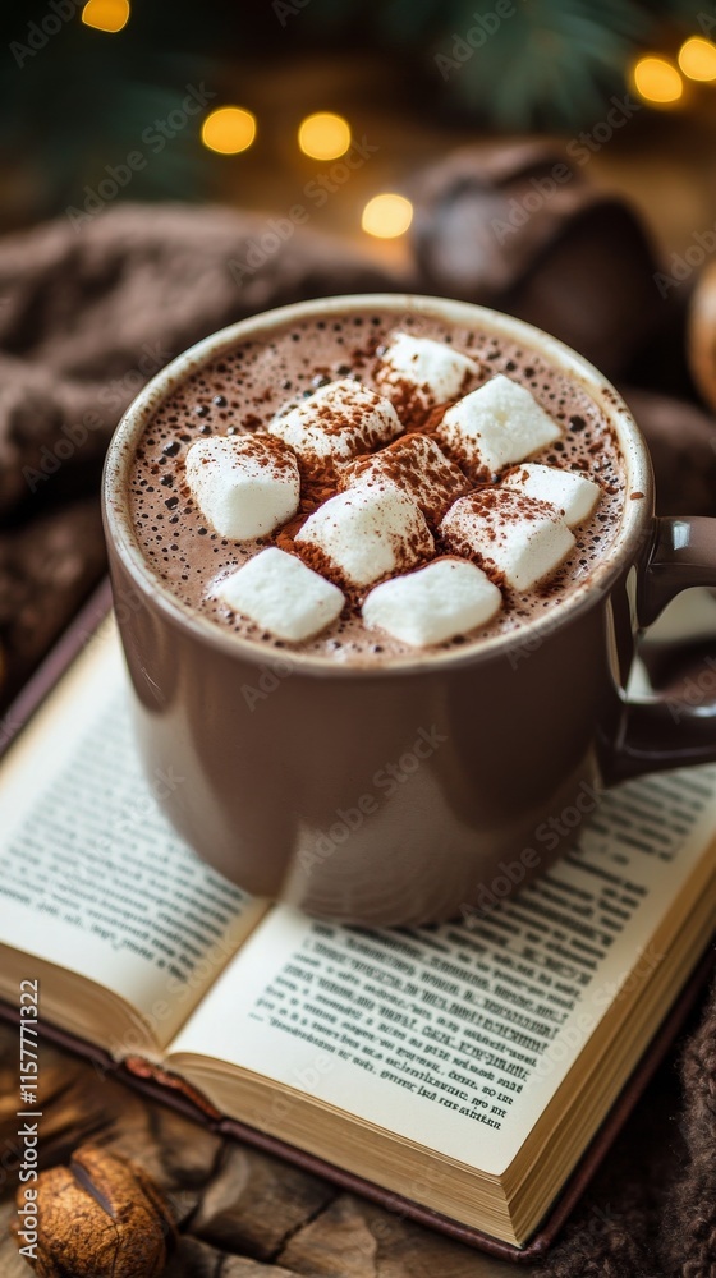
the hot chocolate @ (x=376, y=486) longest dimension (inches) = 3
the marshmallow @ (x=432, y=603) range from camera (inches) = 12
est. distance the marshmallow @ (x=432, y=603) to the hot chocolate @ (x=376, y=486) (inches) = 1
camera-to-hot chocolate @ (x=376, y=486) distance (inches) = 13
